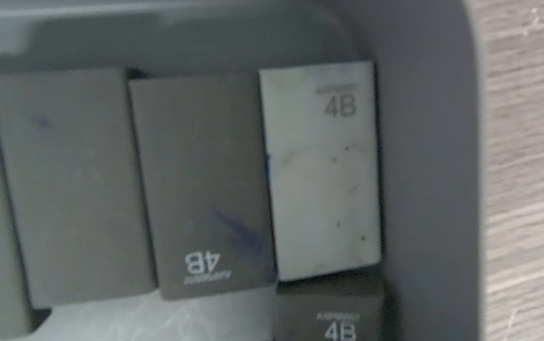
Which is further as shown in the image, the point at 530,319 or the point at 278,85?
the point at 530,319

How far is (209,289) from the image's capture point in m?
0.09

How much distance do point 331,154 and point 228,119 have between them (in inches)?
0.90

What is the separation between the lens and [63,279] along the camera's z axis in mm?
89

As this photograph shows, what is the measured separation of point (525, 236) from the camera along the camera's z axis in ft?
0.33

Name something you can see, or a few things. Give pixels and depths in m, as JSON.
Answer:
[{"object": "pale eraser", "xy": [322, 163], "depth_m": 0.085}]

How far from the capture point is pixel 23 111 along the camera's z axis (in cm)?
8.3

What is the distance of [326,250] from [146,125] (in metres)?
0.04

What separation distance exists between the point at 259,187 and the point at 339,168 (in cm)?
1.8

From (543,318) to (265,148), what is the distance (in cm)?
9.8

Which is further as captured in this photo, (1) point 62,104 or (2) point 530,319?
(2) point 530,319

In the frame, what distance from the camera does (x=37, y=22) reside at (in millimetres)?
88

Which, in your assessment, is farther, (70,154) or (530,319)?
(530,319)

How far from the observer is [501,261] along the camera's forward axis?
10.3cm

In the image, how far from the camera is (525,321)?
0.353ft

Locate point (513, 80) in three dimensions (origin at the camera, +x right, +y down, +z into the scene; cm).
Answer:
(6.3, -2.2, 9.0)

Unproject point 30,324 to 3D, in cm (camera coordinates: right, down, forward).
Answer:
(-4.8, 2.9, 9.2)

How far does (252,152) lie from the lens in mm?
83
